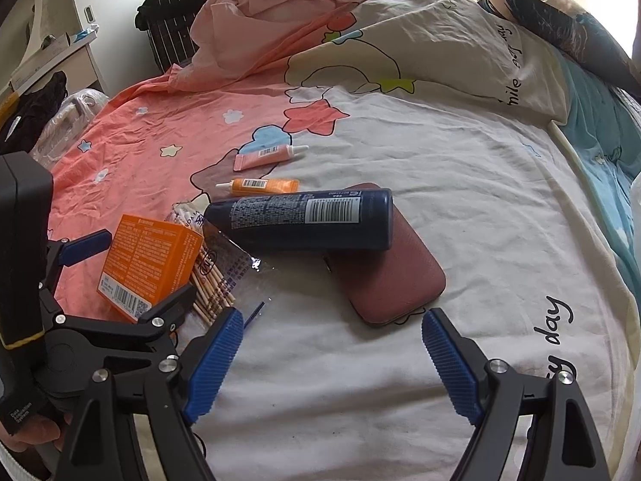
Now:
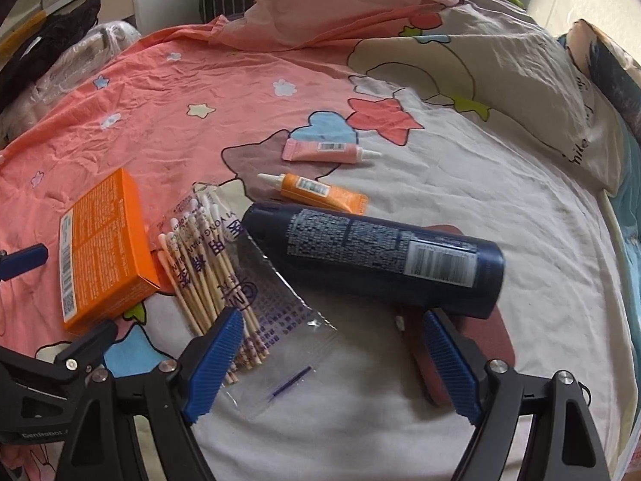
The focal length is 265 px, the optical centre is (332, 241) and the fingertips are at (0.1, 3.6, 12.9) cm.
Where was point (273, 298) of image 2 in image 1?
[227, 256]
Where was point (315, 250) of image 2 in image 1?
[247, 221]
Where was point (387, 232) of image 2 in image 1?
[293, 197]
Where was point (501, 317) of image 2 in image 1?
[423, 245]
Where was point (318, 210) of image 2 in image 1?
[253, 196]
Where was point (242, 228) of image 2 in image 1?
[204, 219]
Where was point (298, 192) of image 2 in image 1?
[244, 190]
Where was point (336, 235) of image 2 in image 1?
[259, 207]
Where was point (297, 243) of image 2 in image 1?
[236, 219]
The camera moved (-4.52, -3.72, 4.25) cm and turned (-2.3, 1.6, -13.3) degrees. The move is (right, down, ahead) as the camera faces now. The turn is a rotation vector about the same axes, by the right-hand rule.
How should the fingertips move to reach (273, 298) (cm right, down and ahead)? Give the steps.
Same point in image 1: (227, 256)
Lens distortion: small
With the camera's turn undone = (227, 256) rotated by (2.3, -1.6, 13.3) degrees = (219, 220)
Parallax in y = 220 - 298 = -78 px
Pixels from centre = 220 - 241 = -21 px
Depth = (focal length × move down - pixels from centre × move ahead) / parallax = (265 × (-3.72) - (-21) × 4.25) / (-78) = (-985.8 - (-89.25)) / (-78) = -896.55 / (-78) = 11.5 cm
Right of the camera = (x - centre x) × depth / focal length = (273 - 332) × 11.5 / 265 = -2.6 cm
Down from the camera = (y - centre y) × depth / focal length = (298 - 241) × 11.5 / 265 = 2.5 cm
From the fingertips = (right, down, depth) - fingertips = (-2.6, 2.5, 11.5) - (0.1, 3.6, 12.9) = (-2.7, -1.1, -1.4) cm
Would closing now pinch that exact spot? maybe
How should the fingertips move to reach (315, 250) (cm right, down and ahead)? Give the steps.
Same point in image 1: (247, 221)
Lens distortion: small
With the camera's turn undone = (247, 221) rotated by (2.3, -1.6, 13.3) degrees = (247, 190)
Parallax in x = 247 - 315 = -68 px
Pixels from centre = 247 - 332 = -85 px
Depth = (focal length × move right - pixels from centre × move ahead) / parallax = (265 × (-4.52) - (-85) × 4.25) / (-68) = (-1197.8 - (-361.25)) / (-68) = -836.55 / (-68) = 12.3 cm
Right of the camera = (x - centre x) × depth / focal length = (315 - 332) × 12.3 / 265 = -0.8 cm
Down from the camera = (y - centre y) × depth / focal length = (250 - 241) × 12.3 / 265 = 0.4 cm
From the fingertips = (right, down, depth) - fingertips = (-0.8, 0.4, 12.3) - (0.1, 3.6, 12.9) = (-0.9, -3.2, -0.6) cm
Would closing now pinch that exact spot? no
